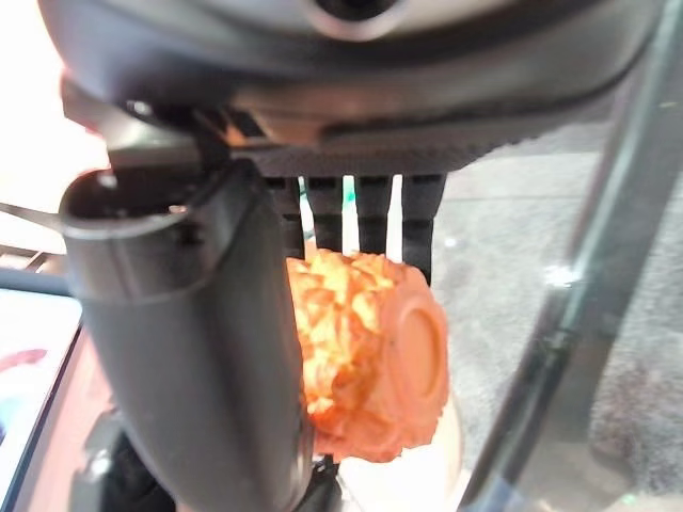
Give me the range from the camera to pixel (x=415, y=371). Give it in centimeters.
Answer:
10.1 cm
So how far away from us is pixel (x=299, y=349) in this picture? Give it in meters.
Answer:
0.067 m
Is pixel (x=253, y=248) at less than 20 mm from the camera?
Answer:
nope
